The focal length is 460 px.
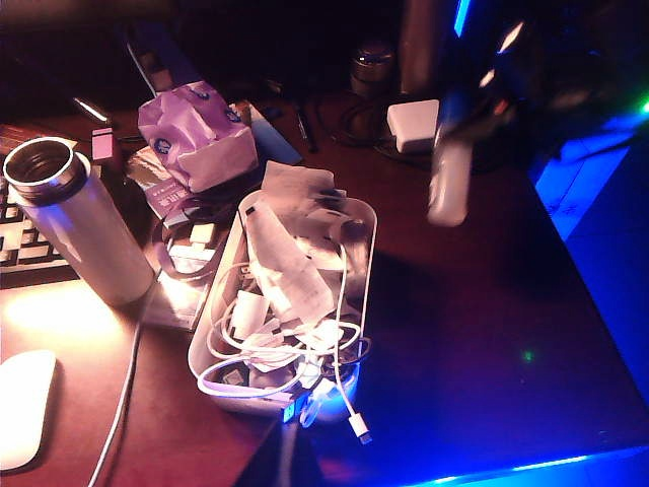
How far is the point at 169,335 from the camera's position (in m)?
0.504

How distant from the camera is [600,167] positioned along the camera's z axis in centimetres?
72.0

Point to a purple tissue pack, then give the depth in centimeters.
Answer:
(198, 137), 55.1 centimeters

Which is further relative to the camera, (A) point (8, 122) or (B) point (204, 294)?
(A) point (8, 122)

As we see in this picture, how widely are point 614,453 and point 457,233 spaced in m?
0.278

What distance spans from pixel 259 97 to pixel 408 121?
236 mm

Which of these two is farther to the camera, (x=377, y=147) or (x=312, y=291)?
(x=377, y=147)

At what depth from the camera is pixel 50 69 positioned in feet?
2.259

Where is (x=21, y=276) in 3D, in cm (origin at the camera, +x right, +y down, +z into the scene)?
(-36.1, 3.7, 53.6)

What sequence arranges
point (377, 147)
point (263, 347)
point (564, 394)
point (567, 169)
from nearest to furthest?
point (263, 347)
point (564, 394)
point (377, 147)
point (567, 169)

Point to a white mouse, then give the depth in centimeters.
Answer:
[22,407], 44.7 centimeters

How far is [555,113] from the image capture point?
1.367ft

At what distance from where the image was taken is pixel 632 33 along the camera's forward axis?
1.143 ft

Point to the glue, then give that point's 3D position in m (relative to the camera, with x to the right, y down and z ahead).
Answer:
(446, 185), at (0.122, -0.064, 0.495)

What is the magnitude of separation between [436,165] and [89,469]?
1.499 ft

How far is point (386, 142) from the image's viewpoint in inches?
26.12

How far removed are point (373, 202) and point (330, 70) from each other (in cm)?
27.7

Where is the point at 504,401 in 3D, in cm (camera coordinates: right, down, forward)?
(17.1, 15.7, 46.3)

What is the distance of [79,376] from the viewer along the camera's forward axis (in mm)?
477

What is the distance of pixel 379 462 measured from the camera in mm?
433
